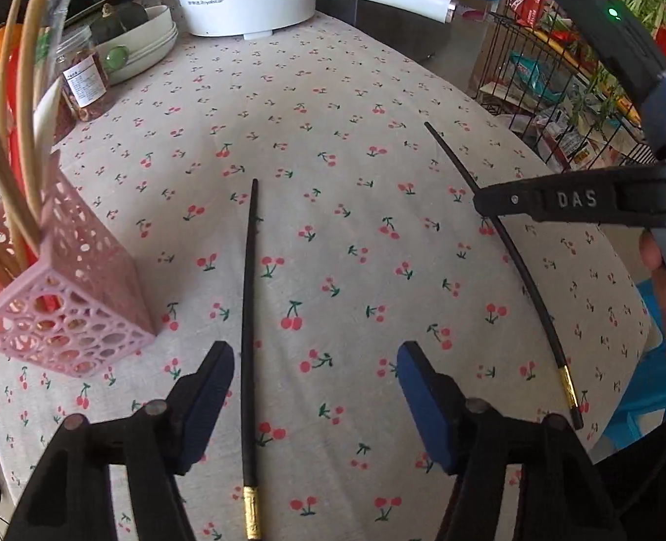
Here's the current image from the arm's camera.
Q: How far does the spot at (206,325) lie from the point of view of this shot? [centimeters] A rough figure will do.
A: 16 centimeters.
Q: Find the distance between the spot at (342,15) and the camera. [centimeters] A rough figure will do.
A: 44 centimeters.
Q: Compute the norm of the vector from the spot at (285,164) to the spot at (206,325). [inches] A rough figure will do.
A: 5 inches.
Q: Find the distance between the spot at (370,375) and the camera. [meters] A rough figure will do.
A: 0.15 meters.
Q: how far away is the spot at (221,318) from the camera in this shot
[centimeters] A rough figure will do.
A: 16 centimeters.
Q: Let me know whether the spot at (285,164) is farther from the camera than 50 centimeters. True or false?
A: False.
